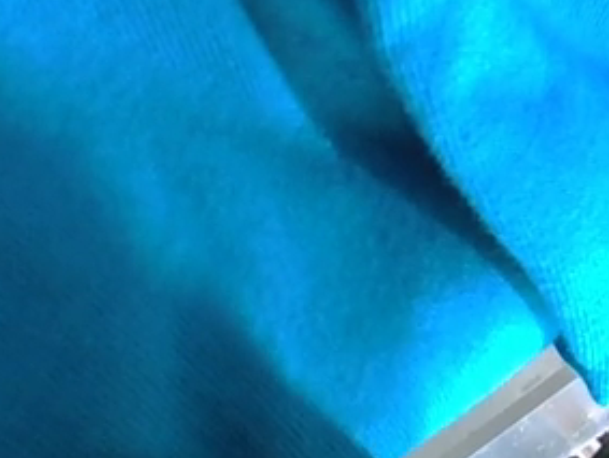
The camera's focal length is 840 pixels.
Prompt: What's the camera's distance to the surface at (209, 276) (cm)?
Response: around 8.3 centimeters

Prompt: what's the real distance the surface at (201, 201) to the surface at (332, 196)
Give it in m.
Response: around 0.014 meters

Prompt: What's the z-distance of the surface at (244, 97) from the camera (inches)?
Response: around 3.2 inches

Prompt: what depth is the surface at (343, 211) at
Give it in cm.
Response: around 8.9 centimeters

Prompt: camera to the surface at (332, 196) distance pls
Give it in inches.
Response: around 3.5 inches

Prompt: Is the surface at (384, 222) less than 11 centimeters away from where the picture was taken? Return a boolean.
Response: true

